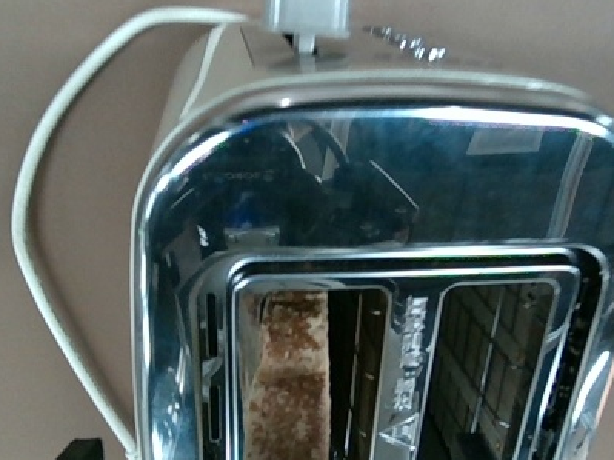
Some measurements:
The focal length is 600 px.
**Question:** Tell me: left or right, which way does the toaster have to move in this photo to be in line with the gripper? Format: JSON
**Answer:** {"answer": "left"}

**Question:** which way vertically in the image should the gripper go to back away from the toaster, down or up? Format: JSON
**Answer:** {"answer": "down"}

